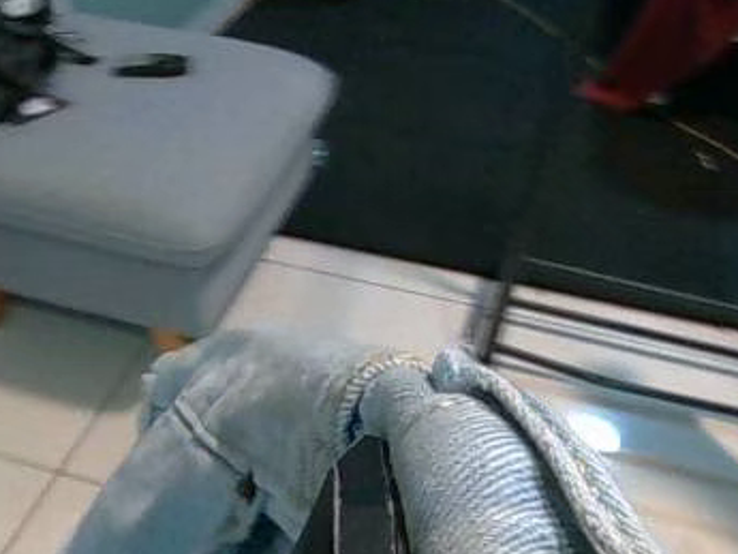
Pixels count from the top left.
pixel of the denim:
column 520, row 535
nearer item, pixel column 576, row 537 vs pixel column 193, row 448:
pixel column 576, row 537
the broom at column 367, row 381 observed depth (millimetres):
Not in frame.
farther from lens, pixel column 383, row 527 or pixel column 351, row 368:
pixel column 351, row 368
